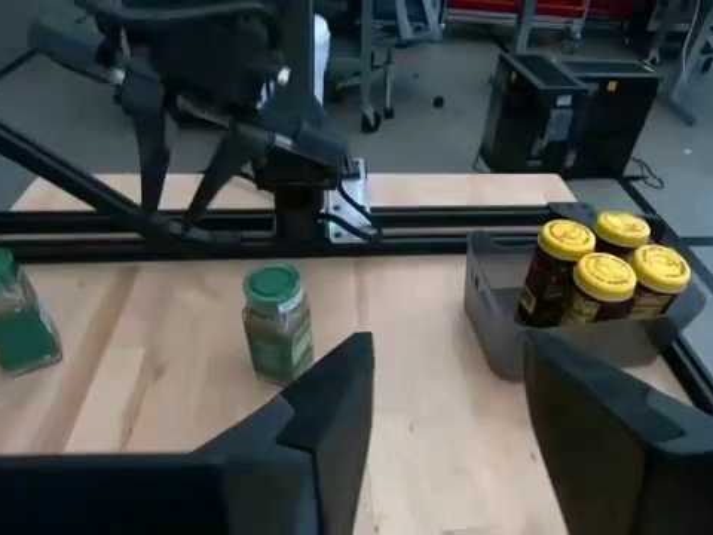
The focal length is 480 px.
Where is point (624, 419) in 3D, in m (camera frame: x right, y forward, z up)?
(0.037, 0.063, -0.021)

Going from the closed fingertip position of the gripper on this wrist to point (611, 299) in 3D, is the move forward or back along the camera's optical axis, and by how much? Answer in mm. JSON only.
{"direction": "forward", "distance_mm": 268}

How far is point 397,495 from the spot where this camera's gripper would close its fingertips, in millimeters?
295

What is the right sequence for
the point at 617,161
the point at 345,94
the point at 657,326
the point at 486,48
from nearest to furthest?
1. the point at 657,326
2. the point at 617,161
3. the point at 345,94
4. the point at 486,48

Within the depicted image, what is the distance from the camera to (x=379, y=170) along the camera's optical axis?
92.90 inches

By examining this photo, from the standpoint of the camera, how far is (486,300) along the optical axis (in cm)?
43.2

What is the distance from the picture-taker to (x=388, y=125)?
2.75m

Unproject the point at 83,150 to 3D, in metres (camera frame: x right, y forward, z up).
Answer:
(-1.254, 2.336, 0.540)

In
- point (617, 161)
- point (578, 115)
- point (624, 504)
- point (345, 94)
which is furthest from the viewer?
point (345, 94)

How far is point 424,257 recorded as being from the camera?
1.876ft

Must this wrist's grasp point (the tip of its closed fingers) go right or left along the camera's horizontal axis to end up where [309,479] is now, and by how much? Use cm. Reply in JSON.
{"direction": "left", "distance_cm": 2.6}

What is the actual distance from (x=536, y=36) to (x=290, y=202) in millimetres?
4388

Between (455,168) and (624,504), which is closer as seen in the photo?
(624,504)

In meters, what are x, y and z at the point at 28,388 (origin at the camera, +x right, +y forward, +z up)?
(-0.277, 0.432, -0.103)

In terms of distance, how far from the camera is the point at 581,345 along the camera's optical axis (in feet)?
1.32

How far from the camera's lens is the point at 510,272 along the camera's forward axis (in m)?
0.51

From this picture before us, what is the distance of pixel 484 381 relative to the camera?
43.8 cm

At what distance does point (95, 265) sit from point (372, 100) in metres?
2.59

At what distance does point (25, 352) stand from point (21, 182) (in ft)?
6.90

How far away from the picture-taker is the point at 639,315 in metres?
0.40

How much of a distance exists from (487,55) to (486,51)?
137 mm

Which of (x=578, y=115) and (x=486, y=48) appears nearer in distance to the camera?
(x=578, y=115)

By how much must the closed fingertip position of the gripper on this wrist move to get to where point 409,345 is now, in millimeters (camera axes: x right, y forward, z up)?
(32, 362, -58)

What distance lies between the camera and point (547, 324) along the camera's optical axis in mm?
461

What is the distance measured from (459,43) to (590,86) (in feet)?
7.45

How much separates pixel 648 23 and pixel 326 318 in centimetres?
490.8

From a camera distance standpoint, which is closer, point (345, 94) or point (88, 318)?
point (88, 318)
